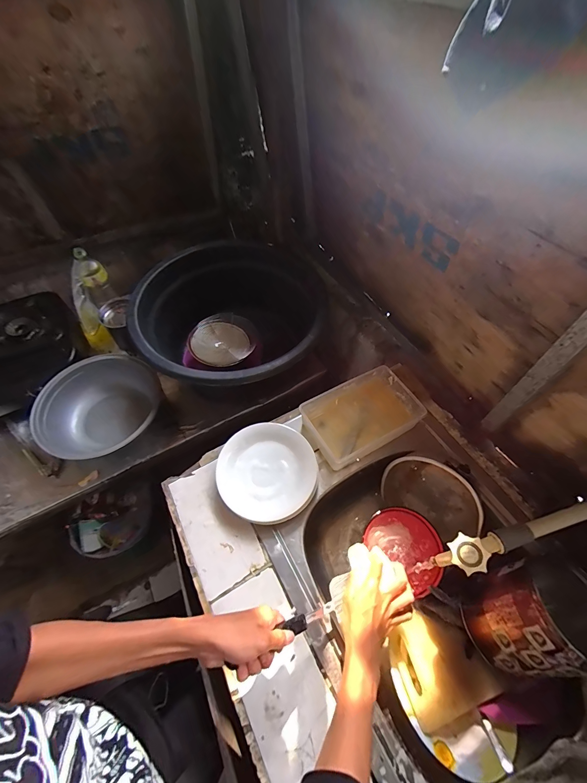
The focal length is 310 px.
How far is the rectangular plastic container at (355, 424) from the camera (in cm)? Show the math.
Endpoints: (313, 442), (408, 389)
Real size: about 23.9 cm
Size in the image = sqrt((408 - 313)^2 + (442 - 389)^2) = 109 px
Depth = focal length * real size / size in the image = 310 * 23.9 / 109 = 68.0 cm
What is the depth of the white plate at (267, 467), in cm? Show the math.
Endpoints: (215, 473), (318, 473)
Real size: about 20.7 cm
Size in the image = 318 - 215 = 103 px
Depth = focal length * real size / size in the image = 310 * 20.7 / 103 = 62.3 cm
